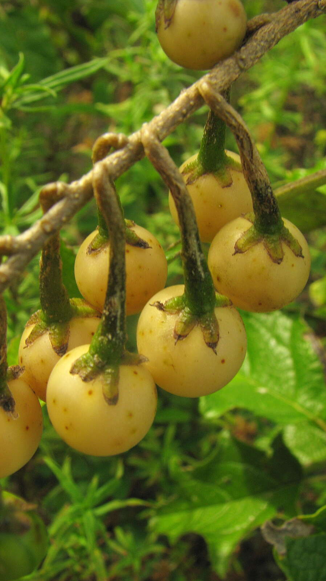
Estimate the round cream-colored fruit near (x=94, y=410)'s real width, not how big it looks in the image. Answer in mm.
It's about 13 millimetres across.

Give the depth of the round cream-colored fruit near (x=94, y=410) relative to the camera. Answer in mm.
The camera is 88 millimetres from the round cream-colored fruit near (x=94, y=410).

